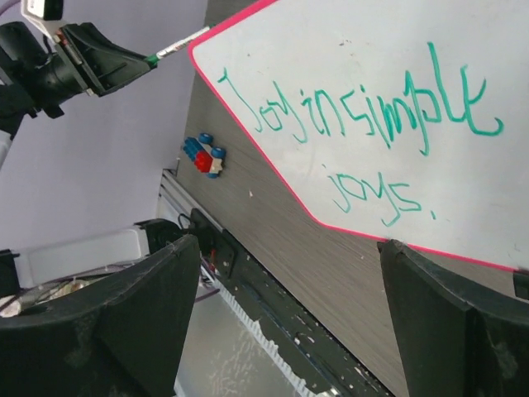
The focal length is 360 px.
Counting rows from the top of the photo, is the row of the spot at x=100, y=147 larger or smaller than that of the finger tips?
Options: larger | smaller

smaller

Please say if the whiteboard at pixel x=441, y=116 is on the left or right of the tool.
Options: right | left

right

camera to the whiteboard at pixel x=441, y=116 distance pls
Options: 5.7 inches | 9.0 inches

9.0 inches

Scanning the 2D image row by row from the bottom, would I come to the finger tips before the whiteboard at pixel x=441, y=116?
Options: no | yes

yes

